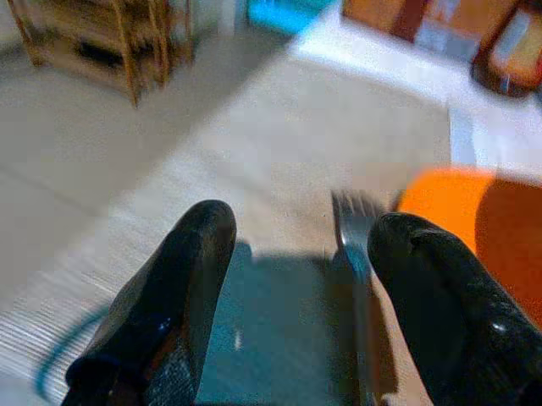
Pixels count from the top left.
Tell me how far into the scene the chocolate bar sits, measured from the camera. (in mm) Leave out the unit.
No chocolate bar in this image
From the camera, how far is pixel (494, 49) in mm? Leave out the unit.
331
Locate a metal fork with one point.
(355, 226)
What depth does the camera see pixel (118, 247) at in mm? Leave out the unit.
164
